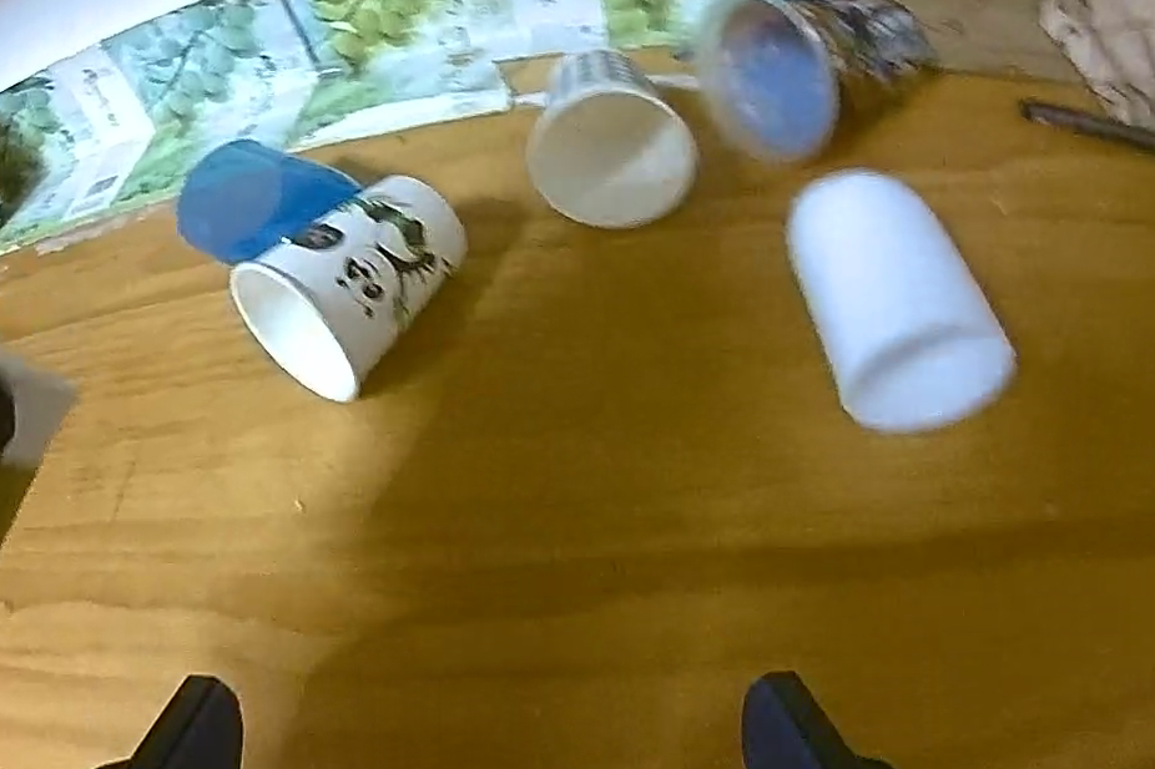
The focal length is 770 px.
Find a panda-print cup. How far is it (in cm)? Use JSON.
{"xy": [347, 289], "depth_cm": 28.5}
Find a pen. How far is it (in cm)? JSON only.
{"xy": [1101, 127], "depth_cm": 29.5}
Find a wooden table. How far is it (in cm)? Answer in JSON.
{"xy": [546, 547], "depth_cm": 27.0}
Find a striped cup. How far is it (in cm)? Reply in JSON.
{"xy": [609, 140], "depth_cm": 31.0}
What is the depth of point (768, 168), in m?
0.340
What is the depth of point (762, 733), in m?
0.106
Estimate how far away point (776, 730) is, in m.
0.101
